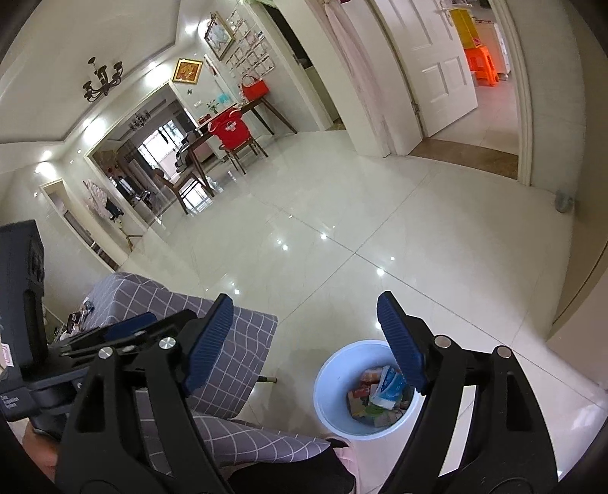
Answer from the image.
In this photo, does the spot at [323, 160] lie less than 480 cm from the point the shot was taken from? yes
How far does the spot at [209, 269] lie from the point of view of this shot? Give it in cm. The spot at [209, 269] sits about 155 cm away.
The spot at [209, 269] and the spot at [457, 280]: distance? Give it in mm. They're about 1488 mm apart.
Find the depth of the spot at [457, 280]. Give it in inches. About 28 in from the camera.
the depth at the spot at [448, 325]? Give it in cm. It's about 62 cm away.
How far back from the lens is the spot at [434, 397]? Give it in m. The camera is 0.05 m from the spot at [434, 397].
